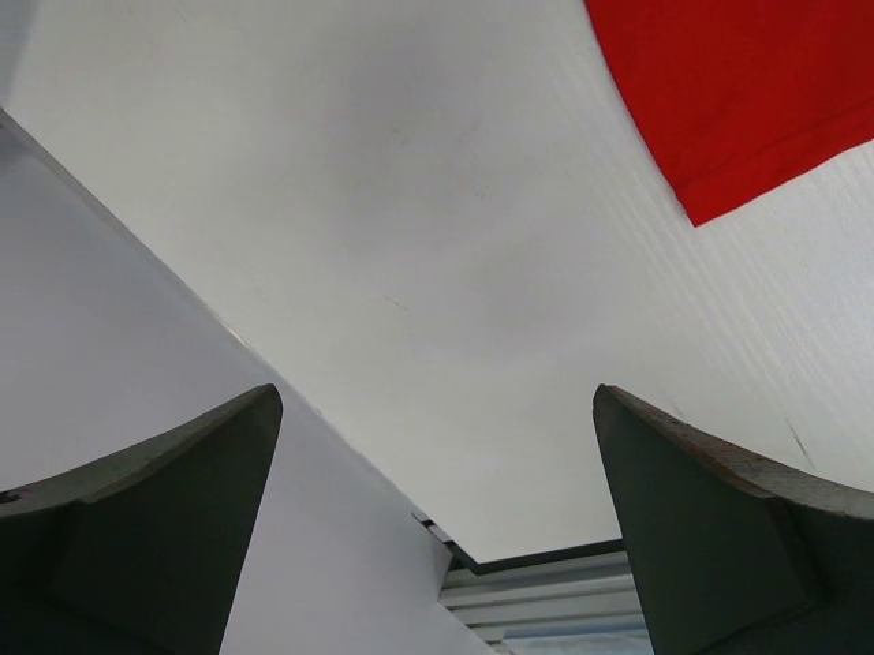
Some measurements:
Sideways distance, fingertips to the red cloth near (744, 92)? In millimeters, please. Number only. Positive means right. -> 108
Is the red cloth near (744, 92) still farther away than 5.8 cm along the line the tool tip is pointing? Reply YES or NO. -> YES
